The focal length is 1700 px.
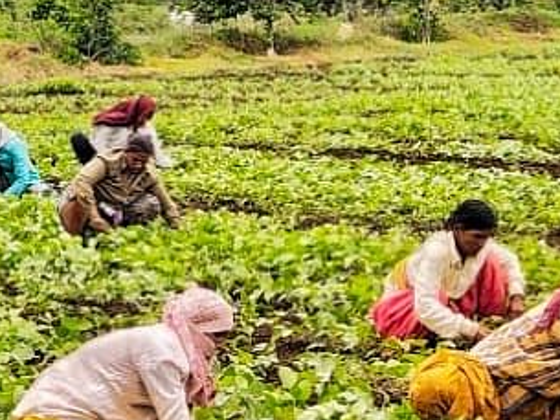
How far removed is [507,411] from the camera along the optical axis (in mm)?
7536

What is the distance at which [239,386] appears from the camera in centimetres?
816

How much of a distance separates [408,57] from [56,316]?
3230cm

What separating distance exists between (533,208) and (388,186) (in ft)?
6.19

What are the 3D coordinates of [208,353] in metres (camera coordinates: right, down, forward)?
(-0.31, 0.61, 7.25)

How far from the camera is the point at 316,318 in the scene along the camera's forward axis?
10297 millimetres

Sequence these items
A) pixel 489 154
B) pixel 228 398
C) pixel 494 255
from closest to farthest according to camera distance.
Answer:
pixel 228 398 → pixel 494 255 → pixel 489 154

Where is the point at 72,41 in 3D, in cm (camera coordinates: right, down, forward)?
(-507, -414, 4140)

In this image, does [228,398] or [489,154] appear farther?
[489,154]

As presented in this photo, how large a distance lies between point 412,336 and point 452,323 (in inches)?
25.6

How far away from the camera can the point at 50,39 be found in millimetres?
41602

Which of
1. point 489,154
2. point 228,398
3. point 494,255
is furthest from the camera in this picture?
point 489,154

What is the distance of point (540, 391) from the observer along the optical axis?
7.48 m

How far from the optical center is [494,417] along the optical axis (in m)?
7.50

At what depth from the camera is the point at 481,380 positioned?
7.48 metres

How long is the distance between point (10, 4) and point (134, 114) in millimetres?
38990

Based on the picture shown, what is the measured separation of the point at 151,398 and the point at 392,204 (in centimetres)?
858

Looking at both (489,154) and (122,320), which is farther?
(489,154)

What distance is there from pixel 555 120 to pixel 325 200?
8225 mm

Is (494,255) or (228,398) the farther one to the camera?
(494,255)

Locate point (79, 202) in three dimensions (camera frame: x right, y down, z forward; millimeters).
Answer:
(-1515, -58, 12807)

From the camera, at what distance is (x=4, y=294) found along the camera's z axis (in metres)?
11.3

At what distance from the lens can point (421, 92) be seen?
2906cm
